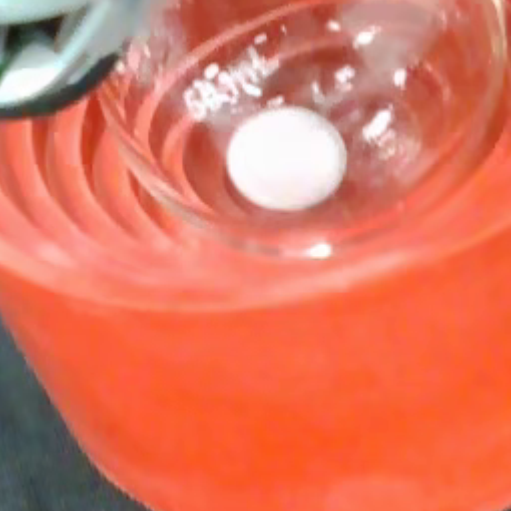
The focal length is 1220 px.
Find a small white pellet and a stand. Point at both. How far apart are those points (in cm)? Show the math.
Small white pellet: at (287, 161), depth ~ 14.4 cm
Stand: at (369, 411), depth ~ 13.2 cm
Offset in the image plane ~ 3.0 cm
Depth offset = 14.4 - 13.2 = 1.2 cm
Distance = sqrt(offset in the image plane**2 + depth offset**2) = sqrt(3.0**2 + 1.2**2) = 3.2 cm
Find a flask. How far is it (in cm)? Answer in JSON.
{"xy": [313, 91], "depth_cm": 14.6}
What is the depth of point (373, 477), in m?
0.142
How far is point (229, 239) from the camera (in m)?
0.149
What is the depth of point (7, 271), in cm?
13.2
